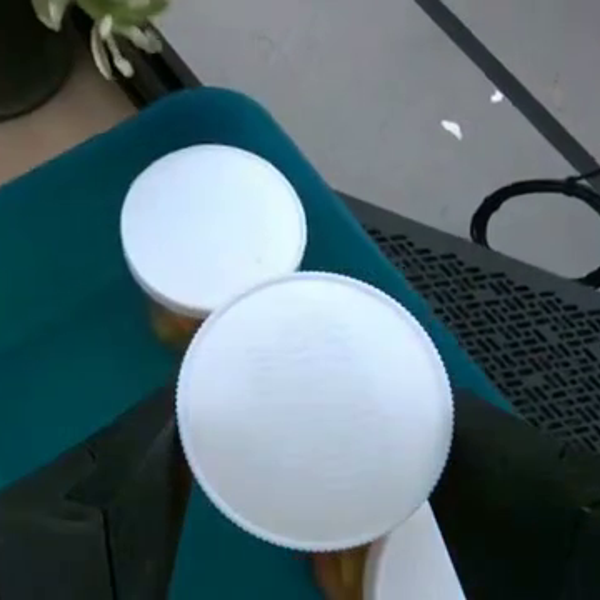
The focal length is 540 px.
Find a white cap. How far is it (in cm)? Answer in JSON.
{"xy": [314, 402], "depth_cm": 8.6}
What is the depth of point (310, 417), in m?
0.09
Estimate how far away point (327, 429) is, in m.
0.08
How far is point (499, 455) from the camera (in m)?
0.07
